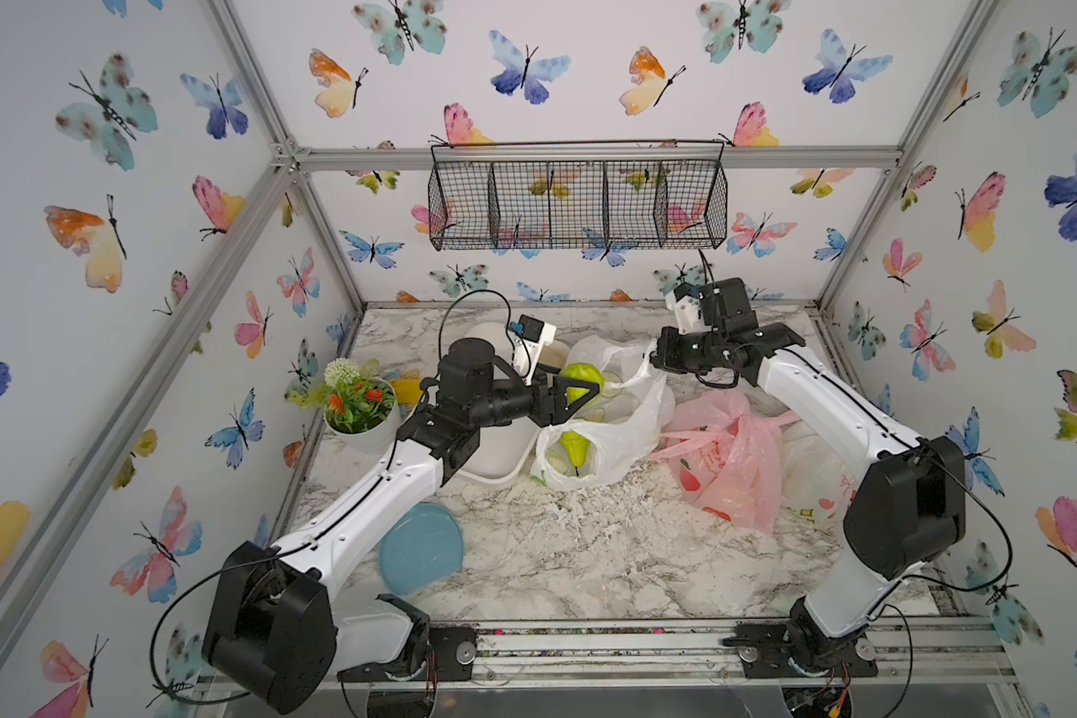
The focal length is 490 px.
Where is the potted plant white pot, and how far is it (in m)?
(360, 407), 0.854 m
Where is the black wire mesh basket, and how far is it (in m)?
(471, 197), 1.001 m
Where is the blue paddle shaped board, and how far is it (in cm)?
(438, 542), 86.2 cm
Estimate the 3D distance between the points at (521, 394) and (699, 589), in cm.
46.6
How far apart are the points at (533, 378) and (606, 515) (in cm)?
36.0
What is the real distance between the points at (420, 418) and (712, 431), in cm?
50.8
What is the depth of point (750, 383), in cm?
63.4
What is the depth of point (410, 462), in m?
0.541
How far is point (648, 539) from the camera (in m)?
0.871
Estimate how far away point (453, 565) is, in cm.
84.2
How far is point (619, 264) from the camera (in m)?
1.193
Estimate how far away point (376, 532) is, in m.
0.485
